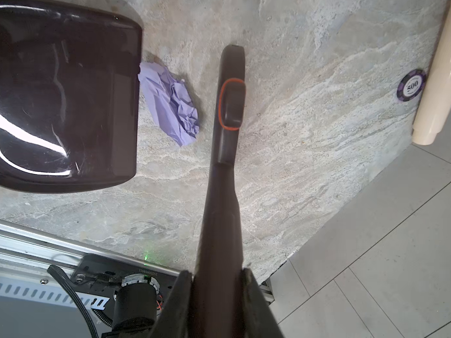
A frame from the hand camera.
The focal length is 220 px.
- spatial distance the glossy dark brown plastic dustpan near (44, 93) to the crumpled lilac paper scrap near (171, 106): 115 mm
- the glossy dark brown plastic dustpan depth (from camera): 200 mm
- the crumpled lilac paper scrap width (real): 46 mm
- depth at the crumpled lilac paper scrap: 238 mm
